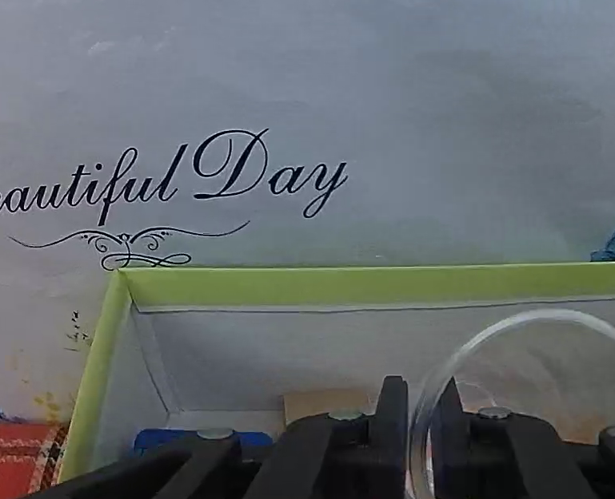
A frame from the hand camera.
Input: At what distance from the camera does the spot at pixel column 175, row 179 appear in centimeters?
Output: Looks like 21.4 centimeters.
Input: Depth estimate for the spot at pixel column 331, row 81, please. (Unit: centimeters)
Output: 19.8 centimeters, roughly.
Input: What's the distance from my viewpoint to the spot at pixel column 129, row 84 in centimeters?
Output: I'd estimate 19.2 centimeters.
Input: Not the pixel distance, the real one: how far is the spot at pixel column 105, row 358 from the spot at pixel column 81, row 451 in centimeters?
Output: roughly 3.9 centimeters
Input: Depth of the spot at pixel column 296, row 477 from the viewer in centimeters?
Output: The spot at pixel column 296, row 477 sits about 8.3 centimeters away.
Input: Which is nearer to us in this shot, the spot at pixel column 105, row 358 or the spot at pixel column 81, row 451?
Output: Closer: the spot at pixel column 81, row 451
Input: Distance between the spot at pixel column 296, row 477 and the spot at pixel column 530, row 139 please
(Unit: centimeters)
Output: About 17.5 centimeters.
